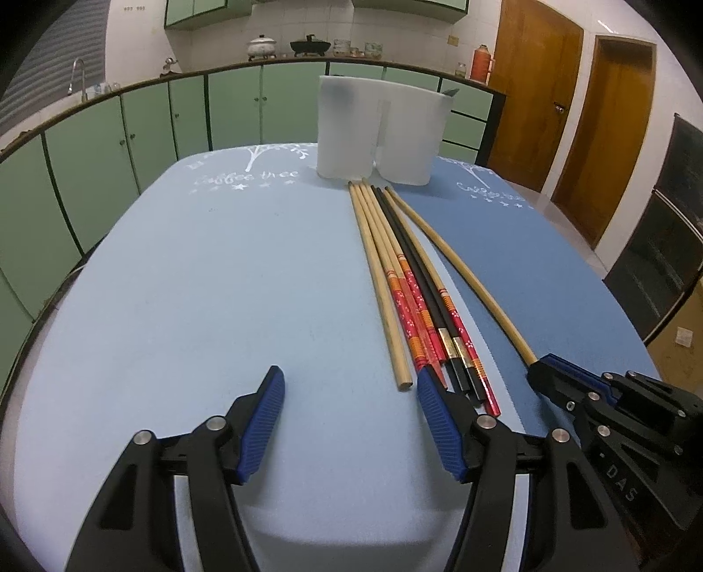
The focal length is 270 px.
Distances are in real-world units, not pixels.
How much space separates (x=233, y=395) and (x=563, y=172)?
9.775 feet

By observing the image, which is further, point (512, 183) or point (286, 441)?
point (512, 183)

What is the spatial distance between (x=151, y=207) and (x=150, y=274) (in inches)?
5.22

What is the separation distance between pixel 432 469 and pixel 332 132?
29.9 cm

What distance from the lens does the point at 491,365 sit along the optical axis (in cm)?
14.0

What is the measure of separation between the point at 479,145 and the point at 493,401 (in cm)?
197.9

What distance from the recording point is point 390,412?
0.387 ft

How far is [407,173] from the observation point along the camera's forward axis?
29.4 centimetres

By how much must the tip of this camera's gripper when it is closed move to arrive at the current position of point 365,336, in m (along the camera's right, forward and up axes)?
(0.008, 0.017, 0.014)

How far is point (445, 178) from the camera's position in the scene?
0.340 meters

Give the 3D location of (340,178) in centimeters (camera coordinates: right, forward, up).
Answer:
(-1.3, 29.1, 13.9)

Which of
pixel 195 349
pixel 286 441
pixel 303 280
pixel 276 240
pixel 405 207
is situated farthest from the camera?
pixel 405 207

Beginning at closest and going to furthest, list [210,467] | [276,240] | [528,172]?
[210,467]
[276,240]
[528,172]

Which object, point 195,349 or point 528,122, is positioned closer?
point 195,349

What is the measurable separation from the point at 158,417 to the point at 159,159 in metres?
1.781

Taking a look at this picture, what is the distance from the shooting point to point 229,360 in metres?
0.128

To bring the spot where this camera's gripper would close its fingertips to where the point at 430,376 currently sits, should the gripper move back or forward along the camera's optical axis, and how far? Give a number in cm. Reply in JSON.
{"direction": "back", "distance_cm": 2.3}

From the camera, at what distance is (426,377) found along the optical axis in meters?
0.110

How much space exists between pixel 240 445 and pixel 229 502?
0.023 metres

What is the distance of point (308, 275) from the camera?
6.93 inches

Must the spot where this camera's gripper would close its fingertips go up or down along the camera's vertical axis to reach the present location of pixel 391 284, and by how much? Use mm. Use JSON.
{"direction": "up", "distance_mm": 44}

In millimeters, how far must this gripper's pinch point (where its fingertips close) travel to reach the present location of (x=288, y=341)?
37

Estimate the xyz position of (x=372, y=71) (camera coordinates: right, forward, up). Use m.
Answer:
(0.132, 1.262, 1.447)

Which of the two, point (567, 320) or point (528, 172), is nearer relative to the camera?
point (567, 320)

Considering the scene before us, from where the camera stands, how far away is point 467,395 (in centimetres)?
12.6

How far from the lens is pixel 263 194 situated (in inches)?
9.95

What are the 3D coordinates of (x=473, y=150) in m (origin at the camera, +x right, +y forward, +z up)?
(0.860, 1.556, 1.048)
